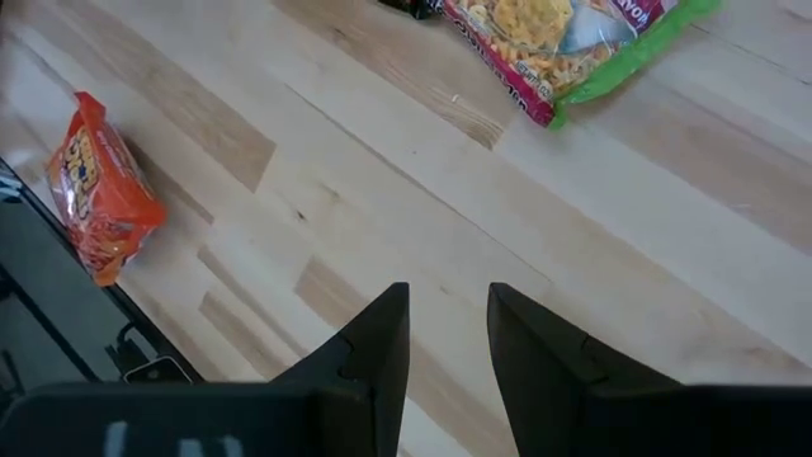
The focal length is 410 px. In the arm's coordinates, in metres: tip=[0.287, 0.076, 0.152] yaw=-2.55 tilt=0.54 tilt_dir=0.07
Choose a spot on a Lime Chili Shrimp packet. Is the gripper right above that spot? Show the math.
Lime Chili Shrimp packet: pixel (562, 48)
Spot straight below the gripper: (548, 237)
Offset right in the picture ≈ 0.009 m
Offset up in the picture ≈ 0.098 m
Picture right, in the arm's axes = (cos(yaw), sin(yaw)) = (cos(-2.55), sin(-2.55)) = (-0.830, -0.558)
Picture up, in the arm's axes = (-sin(yaw), cos(yaw)) = (0.558, -0.830)
Move = offset right × picture right + offset up × picture up = 0.009 × (-0.830, -0.558) + 0.098 × (0.558, -0.830) = (0.047, -0.086) m
Target = tip + move = (0.287, 0.076) + (0.047, -0.086) = (0.334, -0.010) m
Length of the move = √(0.047² + (-0.086)²) = 0.098 m
Lined up (within 0.02 m)? 0.098 ≥ 0.02, so no
